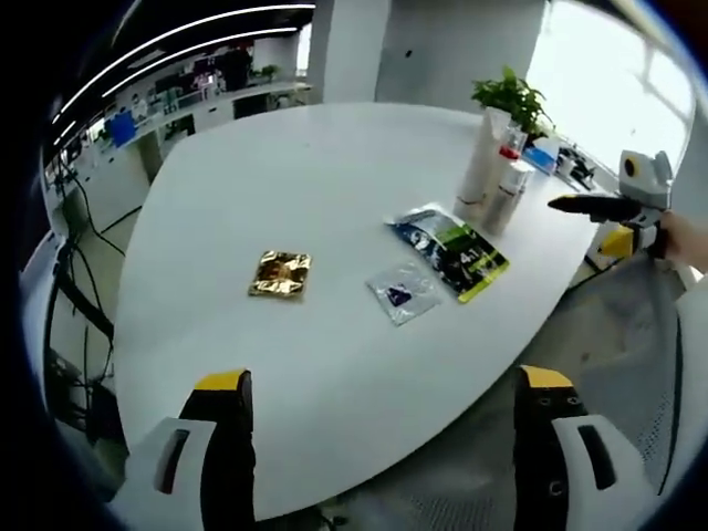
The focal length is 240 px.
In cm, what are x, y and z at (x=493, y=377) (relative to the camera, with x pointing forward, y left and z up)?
(19.8, -11.8, -10.6)

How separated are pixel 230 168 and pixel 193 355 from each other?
0.412m

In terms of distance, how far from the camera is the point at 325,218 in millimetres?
319

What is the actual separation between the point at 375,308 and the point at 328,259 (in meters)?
0.083

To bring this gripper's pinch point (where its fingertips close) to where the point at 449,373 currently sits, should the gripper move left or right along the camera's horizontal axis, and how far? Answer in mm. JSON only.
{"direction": "right", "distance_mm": 71}

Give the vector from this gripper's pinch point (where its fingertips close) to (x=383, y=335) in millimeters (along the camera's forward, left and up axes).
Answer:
(95, -8, -10)

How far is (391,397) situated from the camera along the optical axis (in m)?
0.182

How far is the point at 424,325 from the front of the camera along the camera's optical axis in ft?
0.758

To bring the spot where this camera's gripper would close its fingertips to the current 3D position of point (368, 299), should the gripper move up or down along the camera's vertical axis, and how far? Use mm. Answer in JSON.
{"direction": "up", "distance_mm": 23}

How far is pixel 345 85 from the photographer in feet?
6.780

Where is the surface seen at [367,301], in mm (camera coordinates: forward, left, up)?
(242, 10, -30)

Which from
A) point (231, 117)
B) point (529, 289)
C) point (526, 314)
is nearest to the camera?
point (526, 314)

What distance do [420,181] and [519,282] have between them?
0.260 metres

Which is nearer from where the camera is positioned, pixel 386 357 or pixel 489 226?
pixel 386 357

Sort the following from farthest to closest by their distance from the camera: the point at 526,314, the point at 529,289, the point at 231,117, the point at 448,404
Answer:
the point at 231,117, the point at 529,289, the point at 526,314, the point at 448,404

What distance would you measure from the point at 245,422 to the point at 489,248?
1.122 feet

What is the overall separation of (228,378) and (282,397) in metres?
0.108

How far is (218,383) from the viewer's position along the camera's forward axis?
0.076 meters

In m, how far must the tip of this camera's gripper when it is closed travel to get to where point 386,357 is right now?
0.086

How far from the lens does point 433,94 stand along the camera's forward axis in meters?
2.248

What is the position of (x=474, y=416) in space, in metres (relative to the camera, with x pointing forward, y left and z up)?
(0.173, -0.089, -0.132)

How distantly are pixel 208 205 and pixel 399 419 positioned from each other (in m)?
0.422

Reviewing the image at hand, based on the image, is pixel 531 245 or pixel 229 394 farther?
pixel 531 245

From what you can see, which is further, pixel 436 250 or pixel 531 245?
pixel 531 245

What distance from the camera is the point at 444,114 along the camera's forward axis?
104.0 cm

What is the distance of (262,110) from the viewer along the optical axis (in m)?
2.274

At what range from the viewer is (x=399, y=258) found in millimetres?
286
